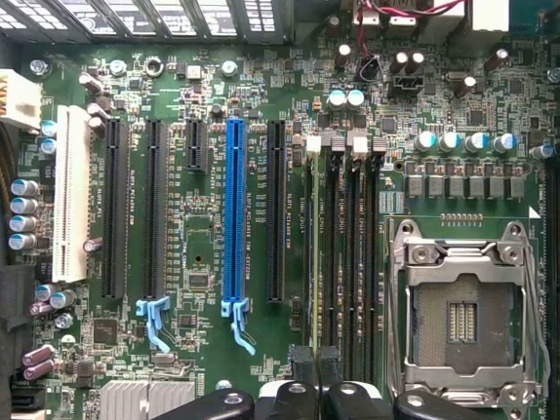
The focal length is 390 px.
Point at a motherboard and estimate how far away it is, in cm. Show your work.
Location: (260, 201)
Opposite edges: (23, 240), (544, 231)
Size in the image = √((544 - 23)² + (240 - 231)²) = 521 px
True size ≈ 26.7 cm
Depth = focal length · true size / size in the image = 390 · 26.7 / 521 = 20.0 cm
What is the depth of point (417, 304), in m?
0.19
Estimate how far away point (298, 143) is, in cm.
19.8
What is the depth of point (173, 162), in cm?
19.9
